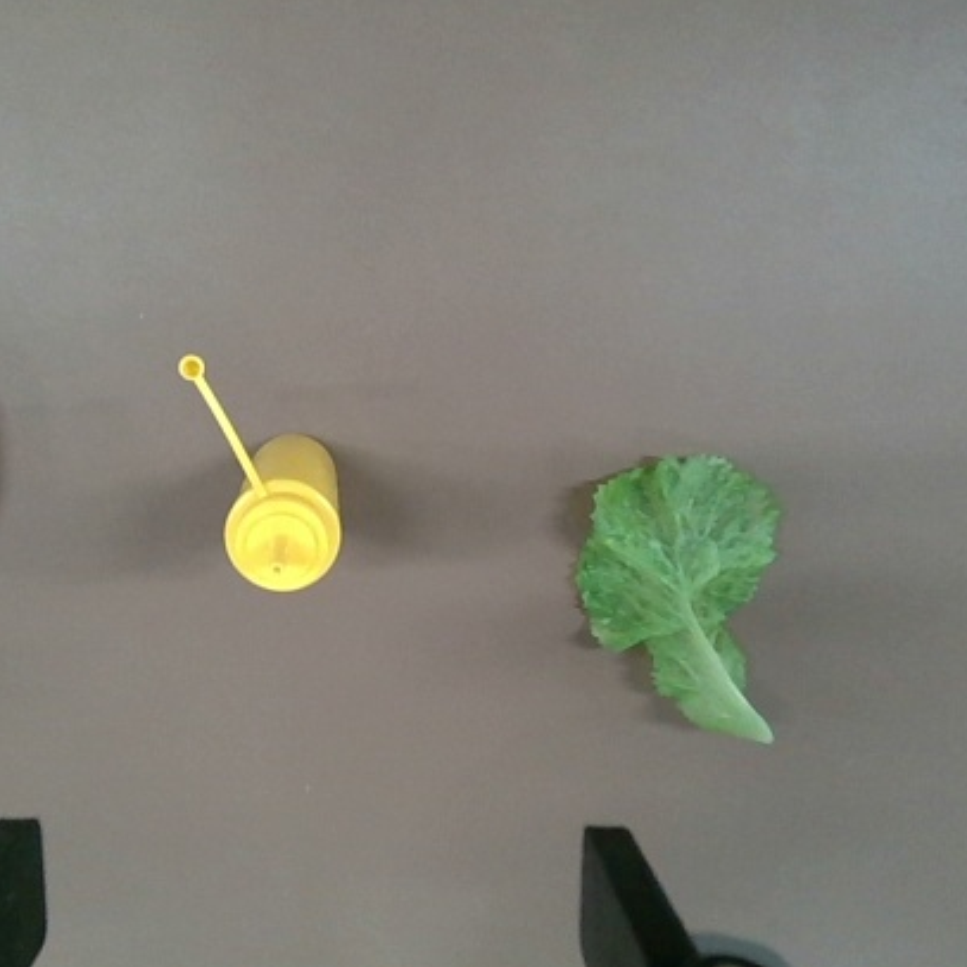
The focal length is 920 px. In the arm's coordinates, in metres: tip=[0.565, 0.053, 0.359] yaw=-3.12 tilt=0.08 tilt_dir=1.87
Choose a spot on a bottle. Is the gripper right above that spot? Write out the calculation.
Bottle: pixel (279, 514)
Spot straight below the gripper: (337, 556)
Gap right in the picture ≈ -0.023 m
Gap up in the picture ≈ 0.018 m
Picture right, in the arm's axes = (cos(yaw), sin(yaw)) = (cos(-3.12), sin(-3.12)) = (-1.000, -0.022)
Picture up, in the arm's axes = (-sin(yaw), cos(yaw)) = (0.022, -1.000)
Move = gap right × picture right + gap up × picture up = -0.023 × (-1.000, -0.022) + 0.018 × (0.022, -1.000) = (0.023, -0.017) m
New position = tip + move = (0.565, 0.053) + (0.023, -0.017) = (0.588, 0.036) m
Distance to move = √(0.023² + (-0.017)²) = 0.029 m
Lined up (within 0.02 m)? 0.029 ≥ 0.02, so no
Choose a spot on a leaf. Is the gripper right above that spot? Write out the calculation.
Leaf: pixel (680, 580)
Spot straight below the gripper: (337, 556)
Gap right in the picture ≈ 0.187 m
Gap up in the picture ≈ -0.048 m
Picture right, in the arm's axes = (cos(yaw), sin(yaw)) = (cos(-3.12), sin(-3.12)) = (-1.000, -0.022)
Picture up, in the arm's axes = (-sin(yaw), cos(yaw)) = (0.022, -1.000)
Move = gap right × picture right + gap up × picture up = 0.187 × (-1.000, -0.022) + (-0.048) × (0.022, -1.000) = (-0.188, 0.044) m
New position = tip + move = (0.565, 0.053) + (-0.188, 0.044) = (0.377, 0.097) m
Distance to move = √((-0.188)² + 0.044²) = 0.193 m
Lined up (within 0.02 m)? 0.193 ≥ 0.02, so no
